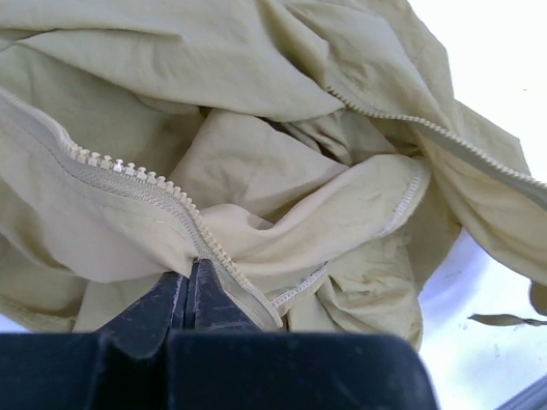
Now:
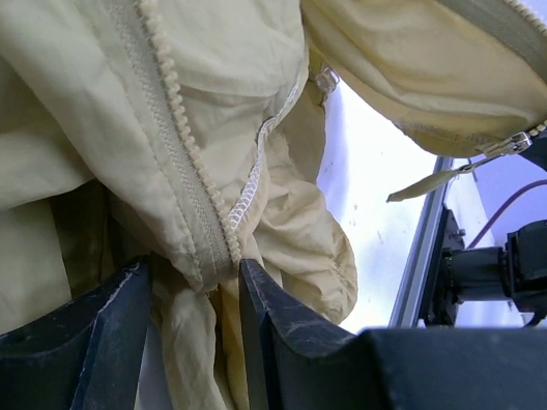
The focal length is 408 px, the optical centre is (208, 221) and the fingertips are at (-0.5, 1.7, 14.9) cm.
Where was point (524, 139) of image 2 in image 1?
out of view
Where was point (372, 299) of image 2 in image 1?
[460, 396]
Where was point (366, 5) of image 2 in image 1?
[476, 183]
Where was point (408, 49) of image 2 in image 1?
[509, 220]
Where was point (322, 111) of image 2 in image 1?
[457, 231]
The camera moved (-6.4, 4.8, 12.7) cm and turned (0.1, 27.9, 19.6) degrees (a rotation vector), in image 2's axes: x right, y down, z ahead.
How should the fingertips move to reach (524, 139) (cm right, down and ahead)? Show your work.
Match in image 1: out of view, so can't triangulate
Depth ≈ 20.4 cm
Right of the camera ≈ 16.0 cm
Down from the camera ≈ -4.2 cm
Offset = (right, down, depth) − fingertips = (16.0, -4.2, 20.4) − (-0.5, 1.7, 14.9) = (16.5, -5.9, 5.5) cm
Between the fingers? no
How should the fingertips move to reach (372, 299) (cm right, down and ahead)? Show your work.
Match in image 1: (460, 396)
Lens distortion: small
With the camera's turn undone = (460, 396) rotated by (-0.1, -27.9, -19.6) degrees = (273, 319)
Shift in x = 273 − 372 = -99 px
Pixels from centre = 273 − 208 = 65 px
Depth = (focal length × move right − pixels from centre × move ahead) / shift = (408 × (-6.4) − 65 × 12.7) / (-99) = (-2611.2 − 825.5) / (-99) = -3436.7 / (-99) = 34.7 cm
Right of the camera = (x − centre x) × depth / focal length = (372 − 208) × 34.7 / 408 = 13.9 cm
Down from the camera = (y − centre y) × depth / focal length = (299 − 221) × 34.7 / 408 = 6.6 cm
Offset = (right, down, depth) − fingertips = (13.9, 6.6, 34.7) − (-0.5, 1.7, 14.9) = (14.4, 4.9, 19.8) cm
Between the fingers? no
